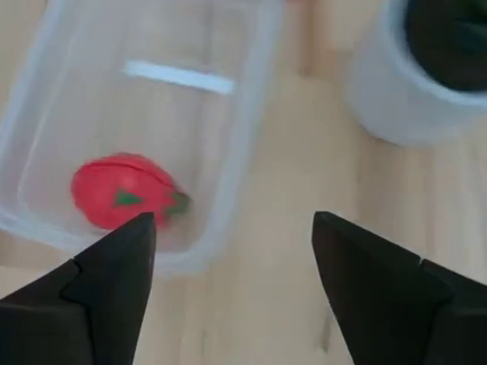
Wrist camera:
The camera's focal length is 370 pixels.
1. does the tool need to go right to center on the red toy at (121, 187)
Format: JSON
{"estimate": false}
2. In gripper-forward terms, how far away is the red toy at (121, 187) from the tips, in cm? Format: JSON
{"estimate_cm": 10.0}
